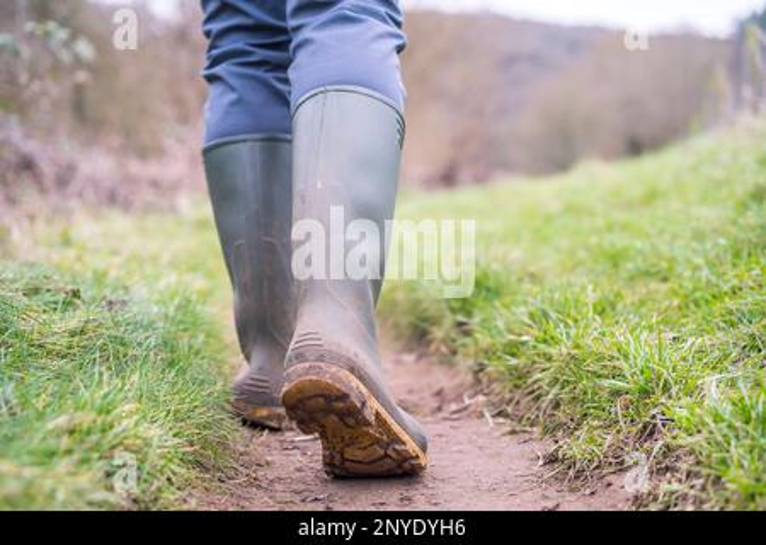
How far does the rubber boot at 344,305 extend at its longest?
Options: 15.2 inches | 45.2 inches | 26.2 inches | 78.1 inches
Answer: 15.2 inches
